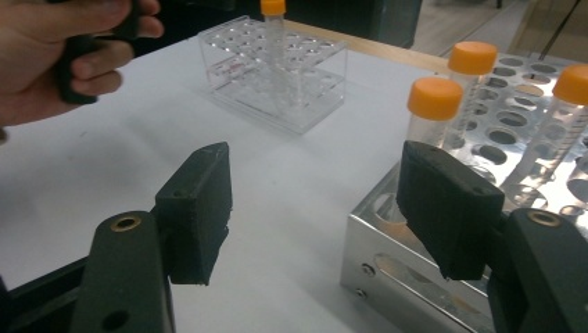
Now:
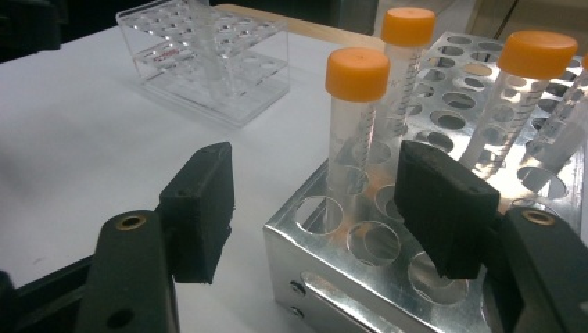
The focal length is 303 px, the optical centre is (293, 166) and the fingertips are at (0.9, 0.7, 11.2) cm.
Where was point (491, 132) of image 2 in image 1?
[543, 148]
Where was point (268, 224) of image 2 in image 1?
[352, 213]
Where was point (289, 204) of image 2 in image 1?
[367, 199]
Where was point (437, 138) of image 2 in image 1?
[489, 151]
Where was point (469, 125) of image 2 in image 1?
[521, 141]
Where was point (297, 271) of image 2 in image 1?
[371, 254]
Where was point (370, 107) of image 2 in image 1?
[442, 124]
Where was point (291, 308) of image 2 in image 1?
[356, 290]
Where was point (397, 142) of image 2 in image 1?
[455, 153]
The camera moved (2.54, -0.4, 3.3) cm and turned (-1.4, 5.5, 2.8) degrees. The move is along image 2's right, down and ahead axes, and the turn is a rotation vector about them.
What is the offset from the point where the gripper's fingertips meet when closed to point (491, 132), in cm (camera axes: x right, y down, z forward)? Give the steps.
In image 1: (543, 148)
Lens distortion: small
Corrected for the turn = (543, 148) rotated by (1.4, -5.5, -2.8) degrees = (497, 131)
Shift in x = 497 - 491 = 6 px, too small to triangulate
Estimated depth ~ 12.8 cm
Right of the camera = (x - centre x) * depth / focal length = (491 - 293) * 12.8 / 303 = 8.4 cm
Down from the camera = (y - centre y) * depth / focal length = (132 - 166) * 12.8 / 303 = -1.4 cm
Offset = (right, down, depth) - fingertips = (8.4, -1.4, 12.8) - (0.9, 0.7, 11.2) = (7.5, -2.1, 1.6) cm
Between the fingers? no
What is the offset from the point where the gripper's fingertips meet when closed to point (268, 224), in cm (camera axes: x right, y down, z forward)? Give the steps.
In image 1: (352, 213)
Lens distortion: small
Corrected for the turn = (352, 213) rotated by (1.4, -5.5, -2.8) degrees = (324, 203)
Shift in x = 324 - 268 = 56 px
Pixels from centre = 324 - 293 = 31 px
Depth = (focal length * move right - pixels from centre * move ahead) / shift = (303 * 2.54 - 31 * 3.3) / 56 = (769.62 - 102.3) / 56 = 667.32 / 56 = 11.9 cm
Right of the camera = (x - centre x) * depth / focal length = (268 - 293) * 11.9 / 303 = -1.0 cm
Down from the camera = (y - centre y) * depth / focal length = (224 - 166) * 11.9 / 303 = 2.3 cm
Offset = (right, down, depth) - fingertips = (-1.0, 2.3, 11.9) - (0.9, 0.7, 11.2) = (-1.9, 1.6, 0.7) cm
Between the fingers? maybe
